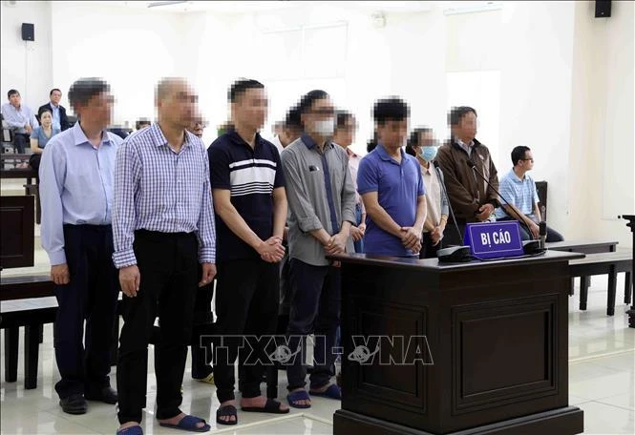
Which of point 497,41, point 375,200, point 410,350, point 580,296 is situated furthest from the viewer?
point 497,41

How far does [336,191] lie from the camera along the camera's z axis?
4223mm

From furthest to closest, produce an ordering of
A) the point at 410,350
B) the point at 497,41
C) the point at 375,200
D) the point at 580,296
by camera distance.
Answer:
1. the point at 497,41
2. the point at 580,296
3. the point at 375,200
4. the point at 410,350

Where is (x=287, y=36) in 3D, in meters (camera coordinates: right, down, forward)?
(-0.54, -3.29, 17.12)

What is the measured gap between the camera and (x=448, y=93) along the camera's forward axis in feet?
44.4

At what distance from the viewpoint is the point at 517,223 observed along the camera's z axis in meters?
3.72

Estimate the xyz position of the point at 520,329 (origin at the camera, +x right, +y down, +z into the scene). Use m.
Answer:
(0.78, 0.43, 3.62)

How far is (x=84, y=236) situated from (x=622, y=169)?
28.5 feet

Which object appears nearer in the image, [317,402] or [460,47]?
[317,402]

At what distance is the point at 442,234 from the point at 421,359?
1742mm

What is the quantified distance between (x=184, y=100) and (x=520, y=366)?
1.64 meters

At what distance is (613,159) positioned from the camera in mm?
11367

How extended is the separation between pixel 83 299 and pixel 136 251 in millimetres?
600

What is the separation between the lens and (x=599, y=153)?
11523mm

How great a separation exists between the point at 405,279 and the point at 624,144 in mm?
8552

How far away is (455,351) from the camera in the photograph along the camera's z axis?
3.40 m

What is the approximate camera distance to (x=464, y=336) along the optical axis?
3436mm

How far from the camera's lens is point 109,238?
158 inches

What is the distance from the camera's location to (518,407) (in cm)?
360

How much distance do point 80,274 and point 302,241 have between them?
952 millimetres

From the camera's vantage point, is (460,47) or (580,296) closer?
(580,296)

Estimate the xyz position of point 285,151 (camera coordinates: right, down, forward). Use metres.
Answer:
(-0.14, -0.29, 4.16)
